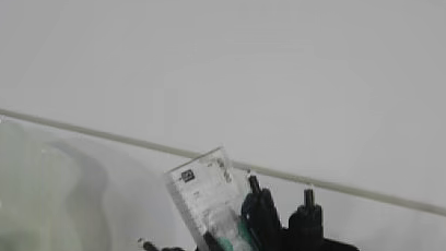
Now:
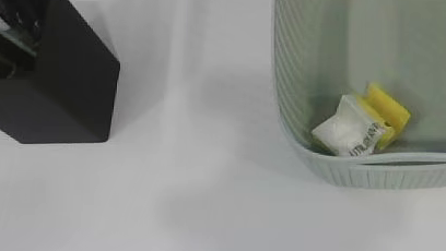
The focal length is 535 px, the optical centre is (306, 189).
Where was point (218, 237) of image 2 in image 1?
out of view
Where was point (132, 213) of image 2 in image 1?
out of view
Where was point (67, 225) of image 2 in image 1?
out of view
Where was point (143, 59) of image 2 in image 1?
out of view
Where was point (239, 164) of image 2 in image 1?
out of view
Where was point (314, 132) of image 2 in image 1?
out of view
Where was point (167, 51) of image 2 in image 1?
out of view
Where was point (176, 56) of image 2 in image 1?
out of view
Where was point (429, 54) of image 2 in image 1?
out of view
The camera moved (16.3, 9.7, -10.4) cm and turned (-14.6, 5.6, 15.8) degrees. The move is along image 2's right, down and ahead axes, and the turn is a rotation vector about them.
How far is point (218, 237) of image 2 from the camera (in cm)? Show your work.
In image 1: out of view, so can't triangulate
Depth: about 38.7 cm
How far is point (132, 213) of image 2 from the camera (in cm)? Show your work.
In image 1: out of view, so can't triangulate
Depth: about 40.0 cm
